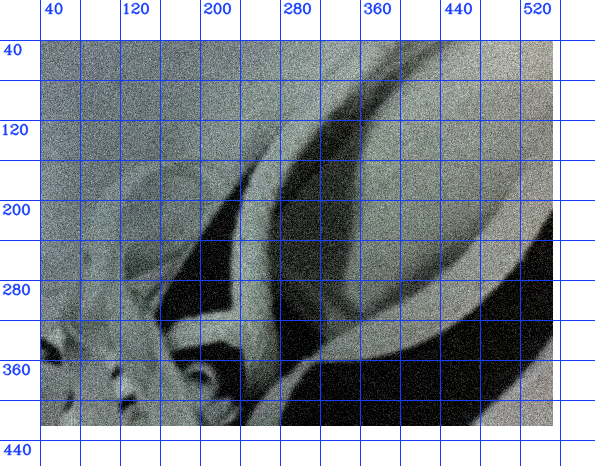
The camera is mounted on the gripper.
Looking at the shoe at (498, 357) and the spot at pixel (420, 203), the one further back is the spot at pixel (420, 203).
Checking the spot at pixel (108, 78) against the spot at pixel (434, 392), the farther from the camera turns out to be the spot at pixel (108, 78).
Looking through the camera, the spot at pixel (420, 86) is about 14 centimeters away.
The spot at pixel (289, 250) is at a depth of 15 centimeters.
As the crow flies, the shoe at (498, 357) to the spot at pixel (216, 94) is 14 centimeters.
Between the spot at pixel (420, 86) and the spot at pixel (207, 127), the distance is 9 centimeters.
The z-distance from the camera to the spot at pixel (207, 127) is 21 centimeters.
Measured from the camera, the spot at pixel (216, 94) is 21 centimeters away.
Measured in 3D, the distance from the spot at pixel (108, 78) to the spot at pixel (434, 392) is 19 centimeters.
